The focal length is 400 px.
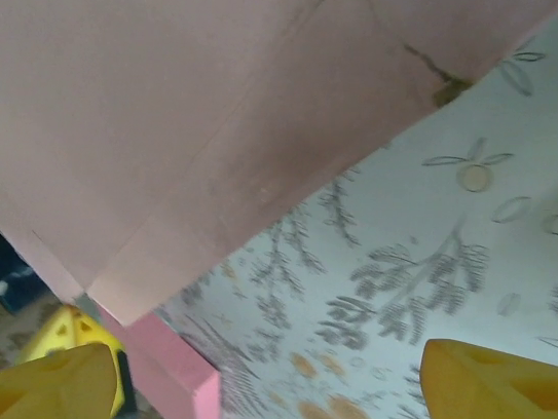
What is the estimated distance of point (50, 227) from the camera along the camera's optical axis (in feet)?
0.633

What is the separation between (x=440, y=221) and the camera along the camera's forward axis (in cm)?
12.4

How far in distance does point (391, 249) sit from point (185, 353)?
255 millimetres

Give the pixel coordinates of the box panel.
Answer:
(190, 98)

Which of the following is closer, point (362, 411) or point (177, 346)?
point (362, 411)

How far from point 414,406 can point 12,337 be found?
2.655 ft

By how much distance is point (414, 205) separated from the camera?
127 mm

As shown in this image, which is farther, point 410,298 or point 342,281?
point 342,281

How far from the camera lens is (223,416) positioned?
0.416 metres

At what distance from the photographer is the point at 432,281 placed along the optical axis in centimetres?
13.9

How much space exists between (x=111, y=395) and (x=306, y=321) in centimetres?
12.7

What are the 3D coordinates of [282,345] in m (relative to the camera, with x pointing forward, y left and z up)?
(0.238, -0.002, -0.081)

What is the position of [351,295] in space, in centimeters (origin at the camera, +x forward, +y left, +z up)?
(17.1, -3.1, -3.6)

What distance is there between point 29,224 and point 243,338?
0.487 feet

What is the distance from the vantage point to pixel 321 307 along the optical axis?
0.625 feet

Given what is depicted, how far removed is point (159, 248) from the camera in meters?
0.151

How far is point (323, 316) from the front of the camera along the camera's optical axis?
19.4 centimetres

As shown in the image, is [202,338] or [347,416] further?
[202,338]
